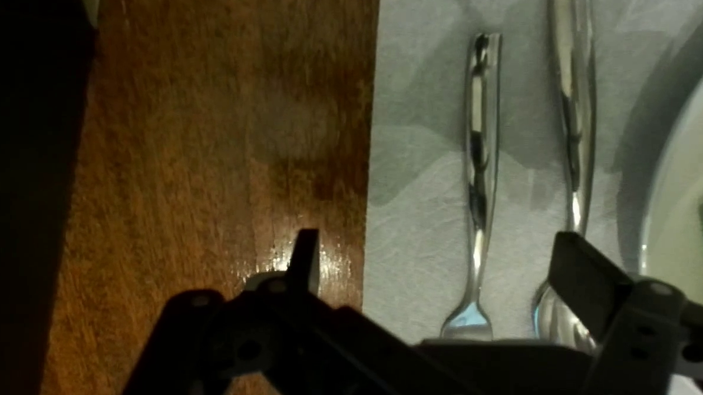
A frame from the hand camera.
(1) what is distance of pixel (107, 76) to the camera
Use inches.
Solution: 7.1 inches
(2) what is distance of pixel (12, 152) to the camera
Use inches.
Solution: 5.7 inches
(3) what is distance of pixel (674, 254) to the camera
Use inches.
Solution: 7.2 inches
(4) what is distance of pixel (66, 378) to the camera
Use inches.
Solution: 8.5 inches
